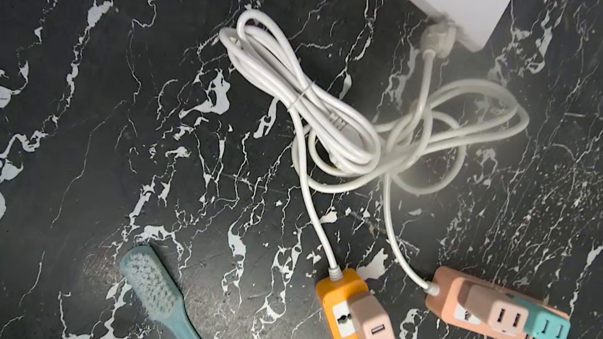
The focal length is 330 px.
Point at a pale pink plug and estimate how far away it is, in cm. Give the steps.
Position in the image: (370, 318)
Edges: (356, 332), (389, 320)
Apparent span = √((389 - 356)² + (332 - 320)²) = 35 px
Real span ≈ 3.1 cm
Distance from the camera = focal length · real span / apparent span = 330 · 3.1 / 35 = 29.2 cm
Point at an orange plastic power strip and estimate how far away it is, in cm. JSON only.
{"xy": [333, 293], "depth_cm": 33.2}
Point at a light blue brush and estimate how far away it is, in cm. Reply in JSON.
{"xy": [142, 268], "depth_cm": 31.8}
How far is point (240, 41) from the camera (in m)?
0.300
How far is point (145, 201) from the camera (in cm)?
32.5
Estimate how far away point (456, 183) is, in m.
0.377
